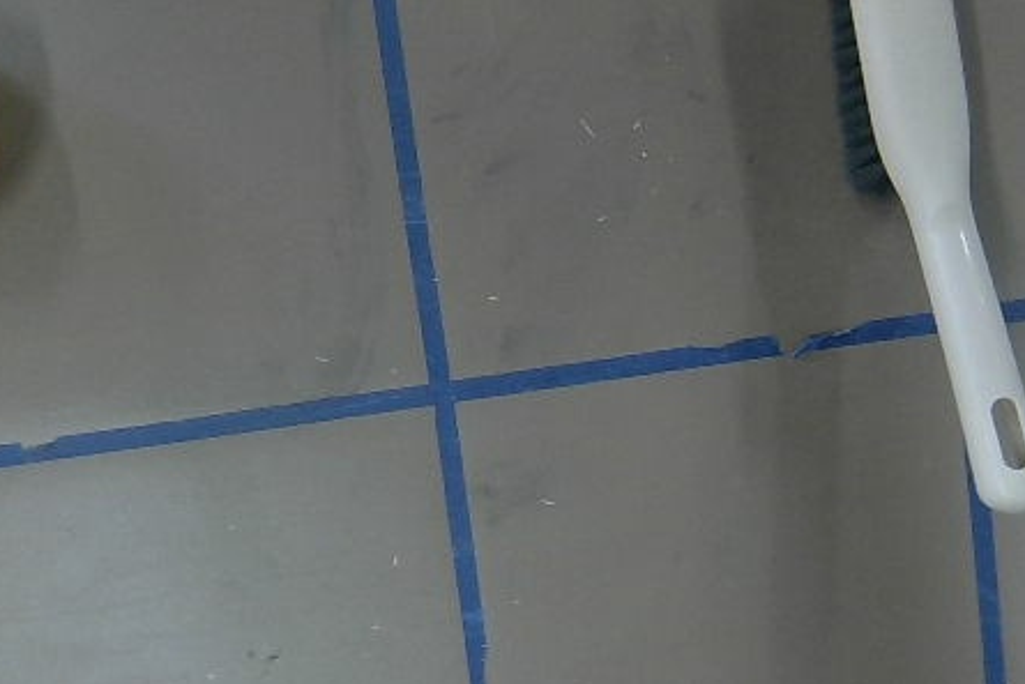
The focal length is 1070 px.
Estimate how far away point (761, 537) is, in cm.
48.9
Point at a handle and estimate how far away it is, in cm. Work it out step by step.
Pixel: (1003, 445)
Edges: (944, 209), (1019, 511)
Apparent size = √((1019 − 944)² + (511 − 209)²) = 311 px
Physical size ≈ 12.1 cm
Depth = focal length × physical size / apparent size = 1070 × 12.1 / 311 = 41.6 cm
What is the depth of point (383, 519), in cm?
48.3
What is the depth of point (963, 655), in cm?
49.6
